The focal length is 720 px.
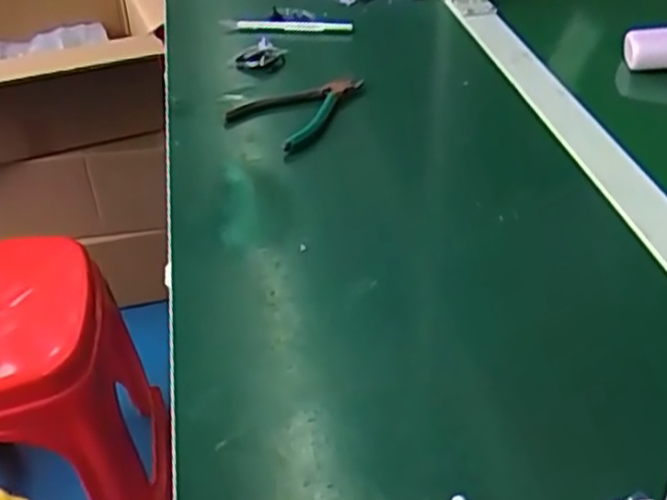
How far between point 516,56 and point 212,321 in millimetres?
409

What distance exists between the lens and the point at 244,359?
400mm

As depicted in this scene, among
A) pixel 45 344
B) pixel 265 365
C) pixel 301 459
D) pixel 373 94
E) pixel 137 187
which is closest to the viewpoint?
pixel 301 459

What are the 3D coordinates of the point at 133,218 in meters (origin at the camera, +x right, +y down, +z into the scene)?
(-0.386, -0.061, 1.386)

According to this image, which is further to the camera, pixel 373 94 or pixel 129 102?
pixel 129 102

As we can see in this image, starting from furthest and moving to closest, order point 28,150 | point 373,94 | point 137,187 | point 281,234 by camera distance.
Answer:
point 137,187, point 28,150, point 373,94, point 281,234

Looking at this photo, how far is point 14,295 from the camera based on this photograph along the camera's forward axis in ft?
2.901

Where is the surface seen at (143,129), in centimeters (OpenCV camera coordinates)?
(-33.1, -21.0, 124.7)

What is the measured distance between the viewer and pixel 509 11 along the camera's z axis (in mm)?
994

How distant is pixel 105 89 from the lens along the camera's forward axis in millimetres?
1064

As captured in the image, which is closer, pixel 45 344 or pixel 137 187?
pixel 45 344

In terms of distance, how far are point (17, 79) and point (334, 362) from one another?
826 mm

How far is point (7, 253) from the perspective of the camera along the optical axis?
0.922 m

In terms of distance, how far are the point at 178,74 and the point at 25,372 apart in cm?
37.2

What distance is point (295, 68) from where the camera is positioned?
676 millimetres

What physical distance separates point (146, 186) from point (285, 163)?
0.857 m

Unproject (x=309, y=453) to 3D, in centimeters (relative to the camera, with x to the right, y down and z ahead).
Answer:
(-1.2, 9.9, 35.0)

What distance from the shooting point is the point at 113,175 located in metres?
1.333

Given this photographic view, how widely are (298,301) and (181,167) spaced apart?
175mm

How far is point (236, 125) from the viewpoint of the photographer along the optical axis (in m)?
0.597

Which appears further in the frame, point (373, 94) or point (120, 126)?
point (120, 126)

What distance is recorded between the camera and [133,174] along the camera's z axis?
1.337m

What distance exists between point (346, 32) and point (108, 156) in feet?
2.399
